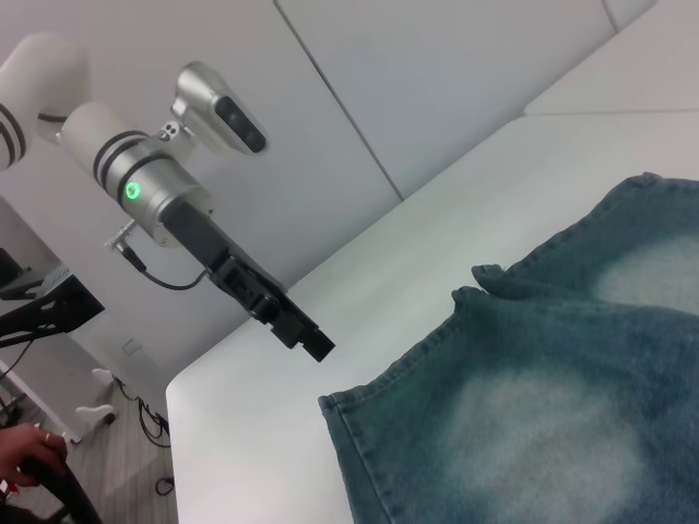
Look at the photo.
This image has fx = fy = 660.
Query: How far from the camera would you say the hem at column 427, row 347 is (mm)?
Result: 535 mm
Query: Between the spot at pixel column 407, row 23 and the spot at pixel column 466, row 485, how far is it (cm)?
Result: 62.2 cm
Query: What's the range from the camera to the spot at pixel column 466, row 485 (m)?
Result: 0.390 m
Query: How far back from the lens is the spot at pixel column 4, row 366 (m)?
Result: 2.487 m
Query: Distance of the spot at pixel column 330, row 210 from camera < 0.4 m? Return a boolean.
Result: False
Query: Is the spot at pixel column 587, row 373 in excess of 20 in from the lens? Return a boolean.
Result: False
